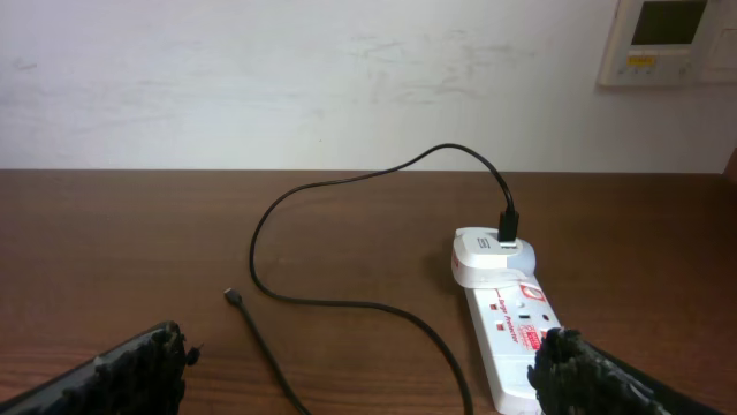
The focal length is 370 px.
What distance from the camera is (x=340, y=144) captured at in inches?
23.92

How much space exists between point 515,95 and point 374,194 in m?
0.258

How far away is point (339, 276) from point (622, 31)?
0.502 m

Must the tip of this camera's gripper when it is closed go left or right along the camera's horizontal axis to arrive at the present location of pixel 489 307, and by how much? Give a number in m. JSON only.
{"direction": "right", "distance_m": 0.103}

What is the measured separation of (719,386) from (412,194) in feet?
1.200

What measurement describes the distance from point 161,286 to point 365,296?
0.208m

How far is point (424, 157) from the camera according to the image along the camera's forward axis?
2.005 ft

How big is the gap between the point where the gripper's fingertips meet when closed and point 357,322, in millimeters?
246

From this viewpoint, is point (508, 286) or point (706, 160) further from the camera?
point (706, 160)

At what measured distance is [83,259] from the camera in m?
0.420

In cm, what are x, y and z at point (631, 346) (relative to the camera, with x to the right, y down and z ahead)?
(21.7, 11.4, 30.2)

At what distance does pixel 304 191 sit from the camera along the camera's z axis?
561mm

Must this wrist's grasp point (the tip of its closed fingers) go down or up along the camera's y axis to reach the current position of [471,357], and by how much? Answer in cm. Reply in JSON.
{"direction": "down", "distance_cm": 8.5}

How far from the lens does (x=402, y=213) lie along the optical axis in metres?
0.500

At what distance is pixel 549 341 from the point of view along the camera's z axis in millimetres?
90

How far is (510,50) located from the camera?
529mm

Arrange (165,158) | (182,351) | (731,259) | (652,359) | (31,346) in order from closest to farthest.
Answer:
(182,351)
(652,359)
(31,346)
(731,259)
(165,158)

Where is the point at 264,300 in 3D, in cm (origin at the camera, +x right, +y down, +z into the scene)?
(-9.6, 9.0, 35.7)

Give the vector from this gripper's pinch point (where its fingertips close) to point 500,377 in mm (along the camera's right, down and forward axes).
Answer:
(92, 82, 158)

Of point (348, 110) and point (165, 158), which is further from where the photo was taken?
point (165, 158)

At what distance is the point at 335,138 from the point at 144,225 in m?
0.299

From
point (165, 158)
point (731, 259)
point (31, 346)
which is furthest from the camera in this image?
point (165, 158)

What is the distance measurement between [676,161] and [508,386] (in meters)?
0.567

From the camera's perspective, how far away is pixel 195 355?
11.55 inches

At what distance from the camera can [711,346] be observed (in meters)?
0.302

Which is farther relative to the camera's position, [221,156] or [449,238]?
[221,156]

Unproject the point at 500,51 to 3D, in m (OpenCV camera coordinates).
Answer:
(0.193, -0.221, 0.531)
